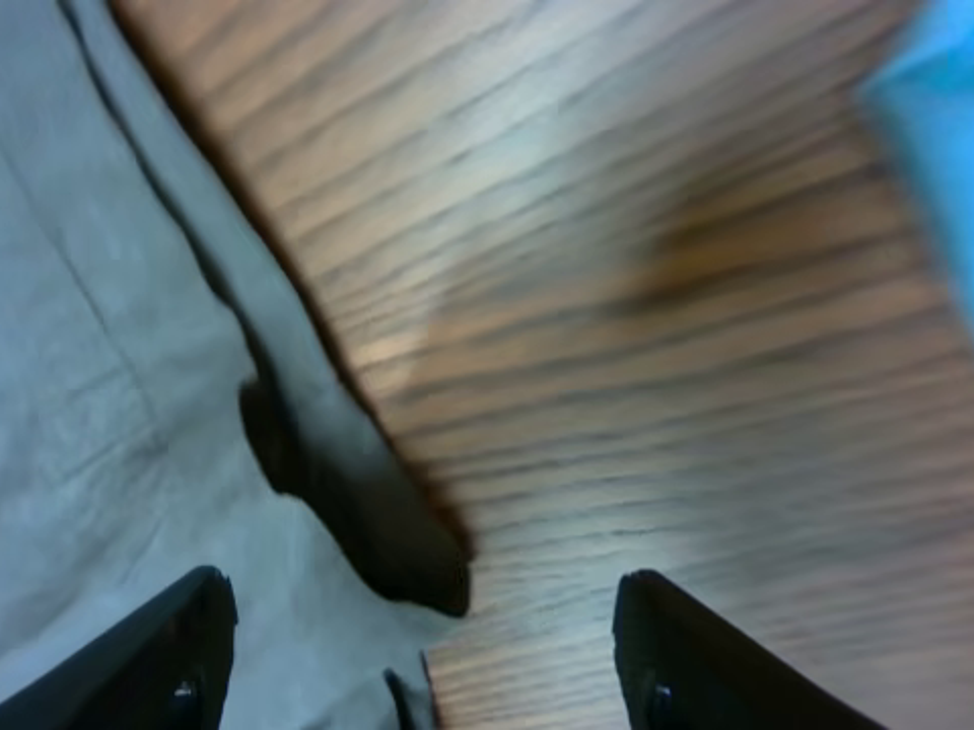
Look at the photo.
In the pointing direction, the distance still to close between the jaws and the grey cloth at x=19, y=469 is 3.5 in.
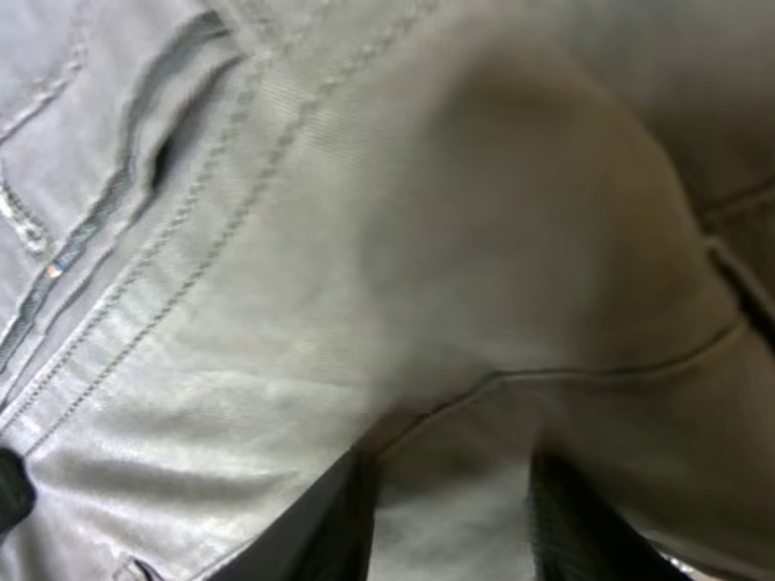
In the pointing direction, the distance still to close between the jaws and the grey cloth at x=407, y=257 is 0.6 in.
